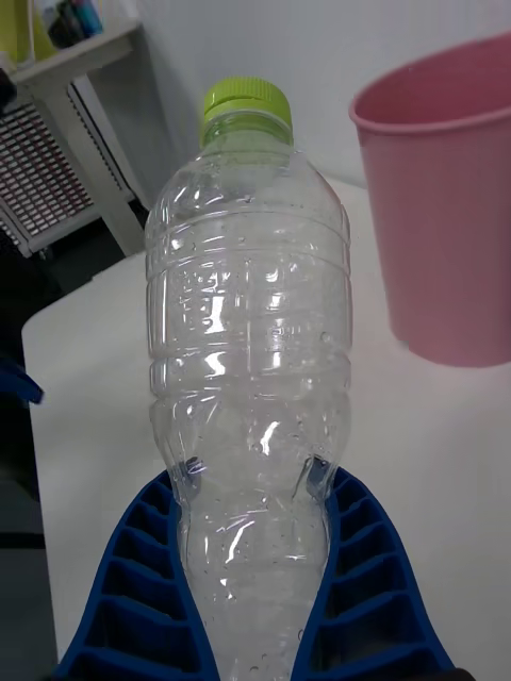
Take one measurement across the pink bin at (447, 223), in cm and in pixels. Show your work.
Physical size ~ 25.9 cm
Edge pixels: (430, 55), (430, 360)
Size in the image = 360 - 55 = 305 px
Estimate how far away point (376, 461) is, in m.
0.344
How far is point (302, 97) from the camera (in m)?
0.700
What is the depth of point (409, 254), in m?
0.327
